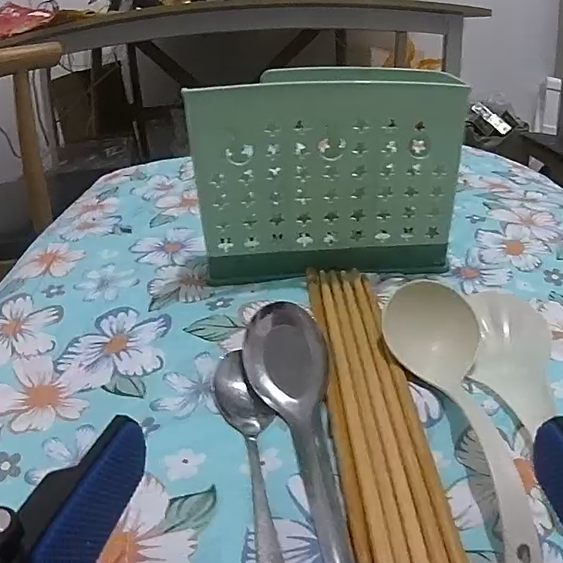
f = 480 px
Is the width of the green perforated utensil holder at column 309, row 172 over 91 mm? Answer in JSON. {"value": true}
Which direction on screen, down or up, brings the green perforated utensil holder at column 309, row 172 to the cream ladle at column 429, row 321? Answer in JSON. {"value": "down"}
Which direction, right or left, would a robot push the green perforated utensil holder at column 309, row 172 to get it to the cream ladle? Answer in JSON. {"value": "right"}
